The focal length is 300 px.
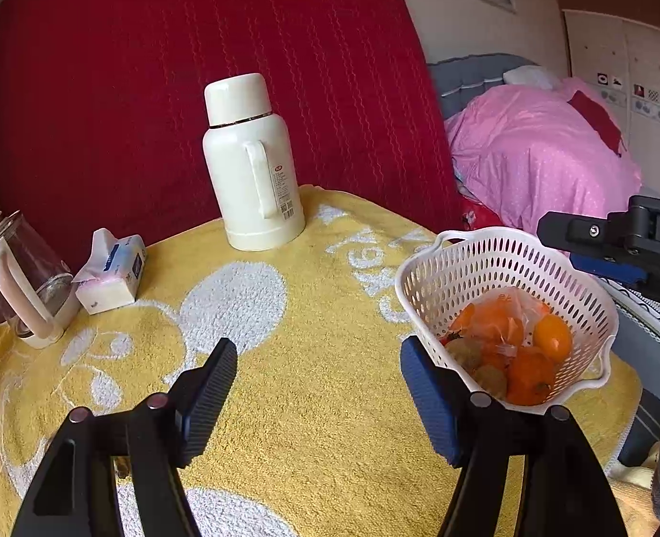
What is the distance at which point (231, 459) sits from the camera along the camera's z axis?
17.8cm

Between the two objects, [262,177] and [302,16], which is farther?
[302,16]

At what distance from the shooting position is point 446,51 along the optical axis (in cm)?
119.9

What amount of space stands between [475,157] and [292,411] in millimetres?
1286

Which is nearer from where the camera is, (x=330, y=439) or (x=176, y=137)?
(x=330, y=439)

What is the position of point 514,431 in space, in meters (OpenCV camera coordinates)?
(0.055, 0.048, 0.065)

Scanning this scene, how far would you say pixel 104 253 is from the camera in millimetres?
355

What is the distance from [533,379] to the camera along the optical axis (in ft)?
0.458

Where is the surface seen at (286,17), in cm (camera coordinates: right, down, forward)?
(-14.0, -86.2, 73.4)

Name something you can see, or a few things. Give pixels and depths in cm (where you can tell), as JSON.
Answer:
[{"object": "soft tissue pack", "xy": [113, 274], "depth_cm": 32.1}, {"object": "pale handle", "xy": [11, 288]}, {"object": "tall cream thermos flask", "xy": [252, 164], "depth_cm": 31.6}]

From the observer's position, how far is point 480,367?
0.161 metres

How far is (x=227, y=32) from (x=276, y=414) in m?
1.038

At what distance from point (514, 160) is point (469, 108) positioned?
0.495 metres

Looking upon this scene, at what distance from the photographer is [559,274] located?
0.692 ft

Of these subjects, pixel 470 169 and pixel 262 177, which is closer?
pixel 262 177

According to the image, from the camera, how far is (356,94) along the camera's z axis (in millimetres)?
904

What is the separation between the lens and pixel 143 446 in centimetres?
5.3

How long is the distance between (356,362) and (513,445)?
18.7 cm
